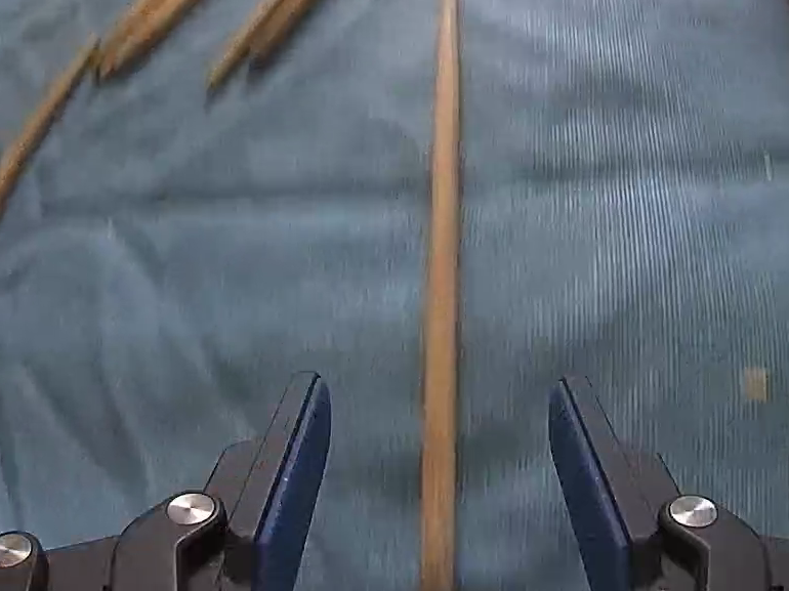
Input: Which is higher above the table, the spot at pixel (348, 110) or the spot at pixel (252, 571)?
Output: the spot at pixel (252, 571)
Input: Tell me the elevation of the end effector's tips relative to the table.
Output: 19 mm
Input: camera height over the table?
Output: 149 mm
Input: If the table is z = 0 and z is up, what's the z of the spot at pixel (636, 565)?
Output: 65 mm
